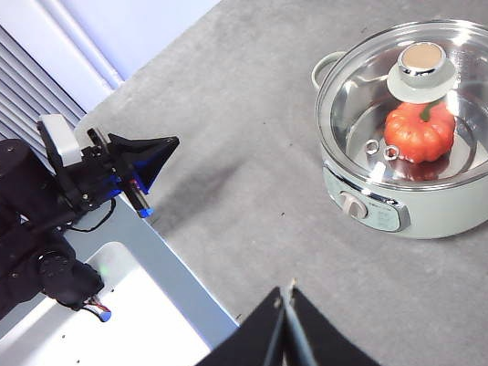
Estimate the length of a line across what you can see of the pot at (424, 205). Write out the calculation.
Real size ~ 26.2 cm
Edge pixels: (400, 25), (465, 231)
Apparent size = sqrt((465 - 400)**2 + (231 - 25)**2) = 216 px
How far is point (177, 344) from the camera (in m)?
0.540
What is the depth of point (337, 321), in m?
0.505
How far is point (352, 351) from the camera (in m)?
0.090
